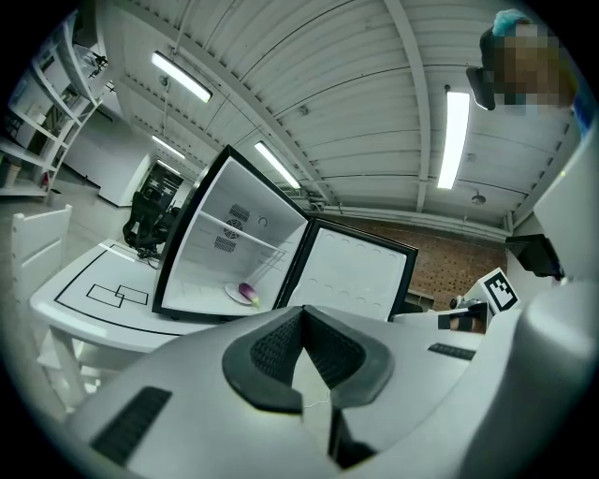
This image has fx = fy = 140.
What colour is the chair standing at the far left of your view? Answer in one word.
White
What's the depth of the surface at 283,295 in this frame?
0.505 m
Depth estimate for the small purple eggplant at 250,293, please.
0.511 m
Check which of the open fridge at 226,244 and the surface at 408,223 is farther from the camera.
the surface at 408,223
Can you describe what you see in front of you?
I see a small open fridge-like box with a purple item on a plate inside, standing on a white table in a room with a white ceiling and long lights, with my dark gripper fingers in the foreground and a person at the upper right.
